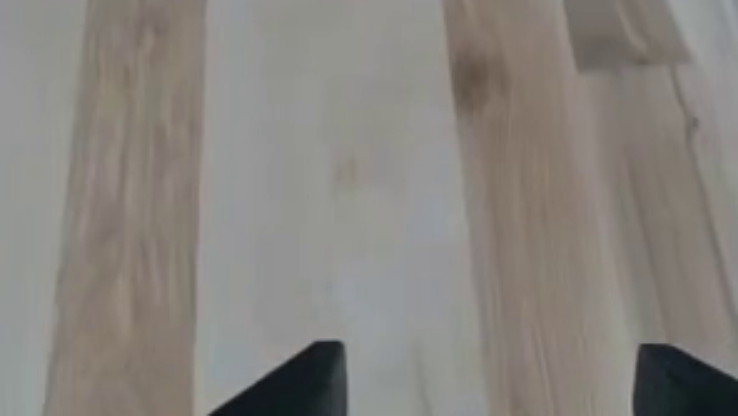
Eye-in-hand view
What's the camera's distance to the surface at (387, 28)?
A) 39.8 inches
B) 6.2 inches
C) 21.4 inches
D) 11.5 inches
D) 11.5 inches
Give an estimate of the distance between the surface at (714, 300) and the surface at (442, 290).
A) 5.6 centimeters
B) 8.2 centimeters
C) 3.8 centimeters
B) 8.2 centimeters
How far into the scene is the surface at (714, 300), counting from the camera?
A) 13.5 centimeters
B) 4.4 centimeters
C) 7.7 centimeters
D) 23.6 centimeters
D) 23.6 centimeters
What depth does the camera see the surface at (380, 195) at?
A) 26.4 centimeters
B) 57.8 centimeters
A) 26.4 centimeters
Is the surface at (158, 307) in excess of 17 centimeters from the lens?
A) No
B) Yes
B) Yes
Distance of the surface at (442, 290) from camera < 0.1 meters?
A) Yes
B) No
B) No
